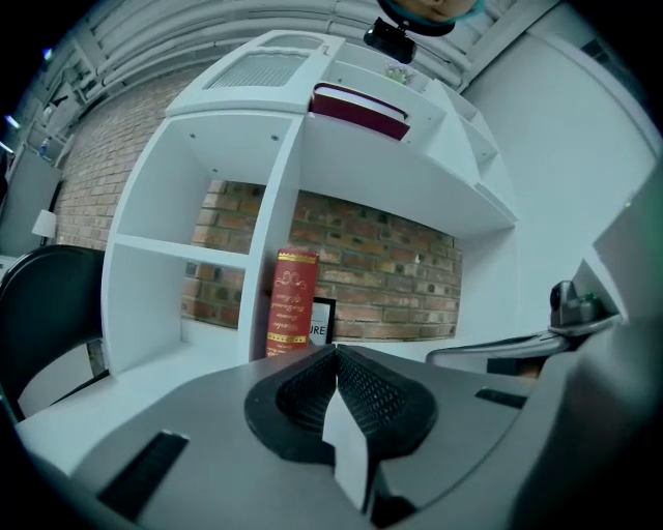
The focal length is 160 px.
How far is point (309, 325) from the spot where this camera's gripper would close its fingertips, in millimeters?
86

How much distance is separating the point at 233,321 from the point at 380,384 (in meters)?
0.508

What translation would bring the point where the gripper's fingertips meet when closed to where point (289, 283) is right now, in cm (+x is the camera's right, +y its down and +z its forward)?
(-5.7, -3.4, 6.5)

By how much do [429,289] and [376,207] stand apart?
1.314 feet

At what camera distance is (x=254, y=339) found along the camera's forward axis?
6.75 inches

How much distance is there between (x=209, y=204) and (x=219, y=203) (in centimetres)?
3.7

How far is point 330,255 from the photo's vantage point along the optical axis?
507 mm

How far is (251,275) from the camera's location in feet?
0.540

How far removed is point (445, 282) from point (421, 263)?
172 mm

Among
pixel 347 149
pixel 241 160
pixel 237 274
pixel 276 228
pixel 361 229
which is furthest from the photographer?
pixel 361 229

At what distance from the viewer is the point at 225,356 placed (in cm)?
32.6

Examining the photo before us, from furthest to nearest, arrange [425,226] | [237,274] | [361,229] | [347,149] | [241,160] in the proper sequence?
[425,226]
[361,229]
[237,274]
[241,160]
[347,149]

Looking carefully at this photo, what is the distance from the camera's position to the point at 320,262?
499 millimetres

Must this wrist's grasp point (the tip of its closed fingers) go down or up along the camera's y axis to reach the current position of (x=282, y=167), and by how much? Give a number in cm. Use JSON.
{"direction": "up", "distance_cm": 18.6}

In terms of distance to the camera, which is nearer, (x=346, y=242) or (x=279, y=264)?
(x=279, y=264)

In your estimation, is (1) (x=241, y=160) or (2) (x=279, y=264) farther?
(1) (x=241, y=160)

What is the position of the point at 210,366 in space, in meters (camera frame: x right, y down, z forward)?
(-0.320, 0.265, 0.307)

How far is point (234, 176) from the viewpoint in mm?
358

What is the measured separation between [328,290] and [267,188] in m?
0.370

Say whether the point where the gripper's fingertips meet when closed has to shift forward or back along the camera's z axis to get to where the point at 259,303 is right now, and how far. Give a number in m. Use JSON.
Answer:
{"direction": "forward", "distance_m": 0.074}

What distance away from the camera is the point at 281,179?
0.602ft

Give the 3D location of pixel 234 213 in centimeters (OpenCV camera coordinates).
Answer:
(-32.5, -17.6, 45.7)

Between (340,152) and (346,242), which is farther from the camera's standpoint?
(346,242)

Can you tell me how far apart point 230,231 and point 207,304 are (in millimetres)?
249

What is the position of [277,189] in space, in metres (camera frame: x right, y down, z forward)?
(-0.069, -0.096, 0.179)

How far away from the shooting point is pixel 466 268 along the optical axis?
0.545m

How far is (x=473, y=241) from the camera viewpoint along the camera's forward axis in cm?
51.9
